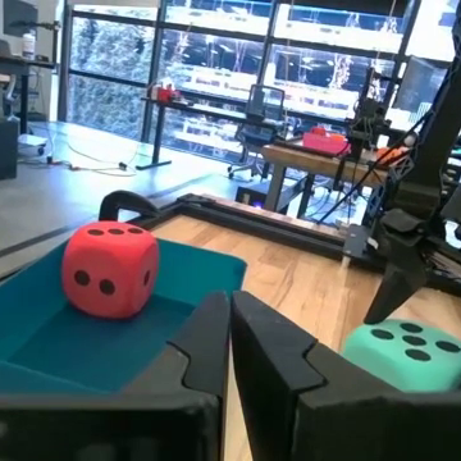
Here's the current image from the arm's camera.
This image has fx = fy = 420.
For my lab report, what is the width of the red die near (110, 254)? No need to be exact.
10 cm
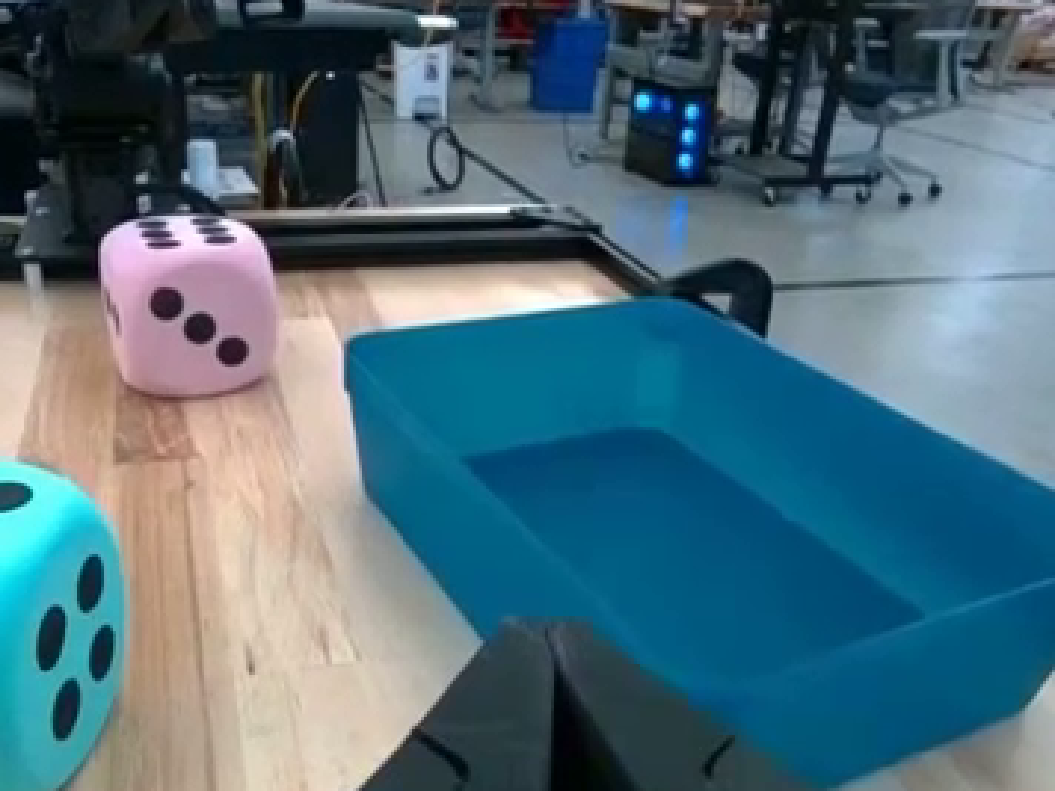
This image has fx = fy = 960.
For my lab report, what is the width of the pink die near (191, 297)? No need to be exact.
9 cm
